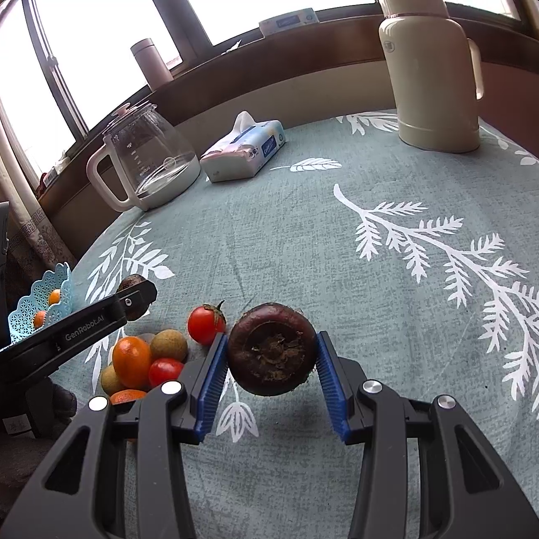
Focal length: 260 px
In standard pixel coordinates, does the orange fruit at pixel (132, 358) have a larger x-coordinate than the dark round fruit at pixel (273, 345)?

No

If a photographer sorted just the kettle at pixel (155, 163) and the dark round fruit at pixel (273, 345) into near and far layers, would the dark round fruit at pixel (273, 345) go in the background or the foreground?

The foreground

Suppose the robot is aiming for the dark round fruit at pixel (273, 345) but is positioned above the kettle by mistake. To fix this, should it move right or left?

Right

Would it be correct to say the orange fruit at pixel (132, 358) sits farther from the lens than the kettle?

No

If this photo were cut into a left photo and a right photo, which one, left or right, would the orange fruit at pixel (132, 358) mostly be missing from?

Right

